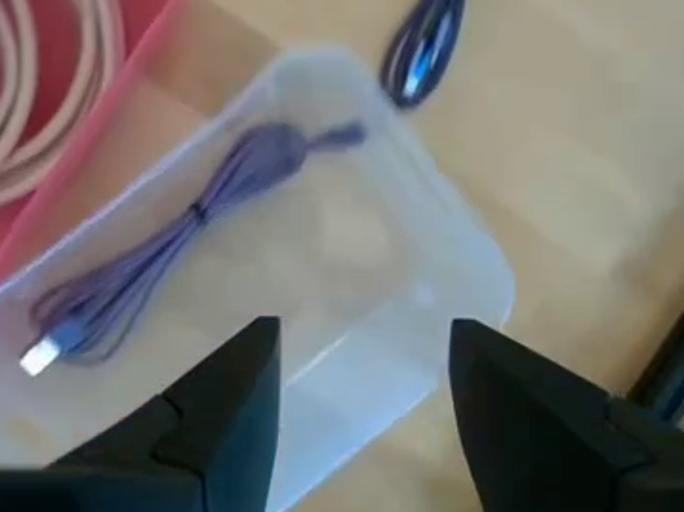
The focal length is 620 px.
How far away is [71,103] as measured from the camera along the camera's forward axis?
262 mm

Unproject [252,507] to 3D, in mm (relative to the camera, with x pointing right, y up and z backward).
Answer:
(-12, -33, -83)

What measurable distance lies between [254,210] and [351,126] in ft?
0.234

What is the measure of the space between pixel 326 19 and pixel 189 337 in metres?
0.171

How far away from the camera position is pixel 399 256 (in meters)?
0.322

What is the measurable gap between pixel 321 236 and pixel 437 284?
0.220 feet

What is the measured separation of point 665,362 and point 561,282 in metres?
0.077

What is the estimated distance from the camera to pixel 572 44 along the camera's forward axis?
12.67 inches

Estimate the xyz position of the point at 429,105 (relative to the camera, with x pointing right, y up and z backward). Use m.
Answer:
(0.044, 0.077, -0.314)

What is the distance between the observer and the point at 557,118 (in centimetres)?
32.7

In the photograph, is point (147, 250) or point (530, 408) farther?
point (147, 250)

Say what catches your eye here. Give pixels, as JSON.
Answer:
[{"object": "clear plastic bin", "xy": [448, 261]}, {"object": "purple USB cable", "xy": [164, 242]}]

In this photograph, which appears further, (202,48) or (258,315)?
(258,315)

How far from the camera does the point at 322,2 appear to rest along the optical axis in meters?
0.296

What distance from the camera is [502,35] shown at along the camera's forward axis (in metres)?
0.314

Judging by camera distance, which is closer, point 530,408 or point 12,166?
point 530,408

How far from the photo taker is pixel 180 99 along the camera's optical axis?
292 millimetres

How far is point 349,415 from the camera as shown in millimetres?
332
